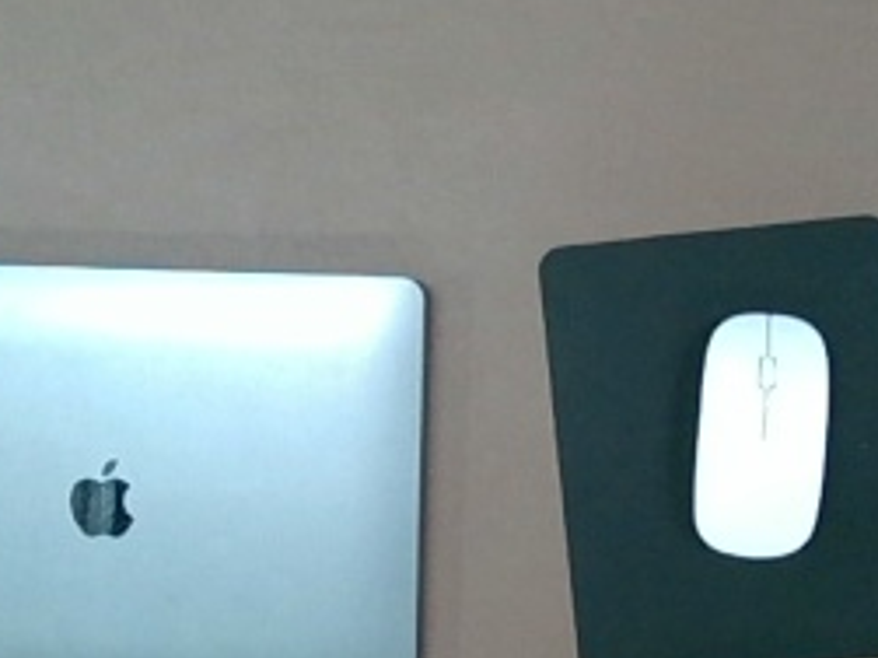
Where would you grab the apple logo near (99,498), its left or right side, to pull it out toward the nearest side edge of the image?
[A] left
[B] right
[A] left
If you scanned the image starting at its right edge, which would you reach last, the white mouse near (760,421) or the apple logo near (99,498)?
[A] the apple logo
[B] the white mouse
[A] the apple logo
